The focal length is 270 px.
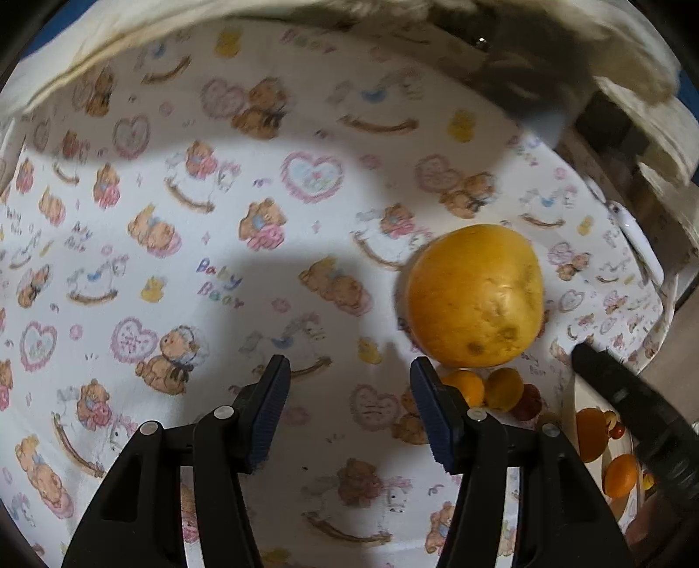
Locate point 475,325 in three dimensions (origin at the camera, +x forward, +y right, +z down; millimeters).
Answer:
(118, 61, 16)

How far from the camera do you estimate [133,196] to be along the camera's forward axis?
5.27 inches

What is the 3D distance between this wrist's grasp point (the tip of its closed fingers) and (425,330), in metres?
0.04

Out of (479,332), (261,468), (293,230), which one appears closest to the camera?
(261,468)

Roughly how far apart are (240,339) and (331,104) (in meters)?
0.13

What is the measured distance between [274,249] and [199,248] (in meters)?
0.05

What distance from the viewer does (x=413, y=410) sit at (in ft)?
0.45

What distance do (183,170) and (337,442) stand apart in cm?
17.9

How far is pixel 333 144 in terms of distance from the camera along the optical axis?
0.430 ft

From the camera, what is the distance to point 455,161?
0.13 meters

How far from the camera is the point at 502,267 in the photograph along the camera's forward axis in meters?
0.12

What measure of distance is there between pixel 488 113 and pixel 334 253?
0.421 feet

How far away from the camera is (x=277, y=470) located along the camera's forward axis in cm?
9.5

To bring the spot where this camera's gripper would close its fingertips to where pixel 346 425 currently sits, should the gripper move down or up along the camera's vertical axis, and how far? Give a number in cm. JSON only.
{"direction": "down", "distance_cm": 3.1}

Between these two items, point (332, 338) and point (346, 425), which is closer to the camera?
point (346, 425)

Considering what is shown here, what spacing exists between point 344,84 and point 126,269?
6.44 inches

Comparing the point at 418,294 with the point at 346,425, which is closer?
the point at 346,425

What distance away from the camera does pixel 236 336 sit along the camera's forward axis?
130 mm

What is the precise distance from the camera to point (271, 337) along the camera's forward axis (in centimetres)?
13.7

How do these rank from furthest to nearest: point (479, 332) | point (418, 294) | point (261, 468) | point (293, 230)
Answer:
1. point (293, 230)
2. point (418, 294)
3. point (479, 332)
4. point (261, 468)

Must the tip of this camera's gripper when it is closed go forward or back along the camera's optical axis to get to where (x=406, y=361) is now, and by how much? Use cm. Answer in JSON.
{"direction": "forward", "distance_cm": 2.7}

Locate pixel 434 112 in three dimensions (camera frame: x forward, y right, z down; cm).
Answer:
(11.1, 4.5, -9.2)

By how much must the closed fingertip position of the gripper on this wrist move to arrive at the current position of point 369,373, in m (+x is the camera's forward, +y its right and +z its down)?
(0.013, 0.012, 0.011)

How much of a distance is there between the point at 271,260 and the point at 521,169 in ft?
0.55

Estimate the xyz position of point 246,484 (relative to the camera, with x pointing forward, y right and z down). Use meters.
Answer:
(0.086, -0.043, 0.082)

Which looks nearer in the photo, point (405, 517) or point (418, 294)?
point (405, 517)

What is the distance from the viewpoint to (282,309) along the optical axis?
0.15 meters
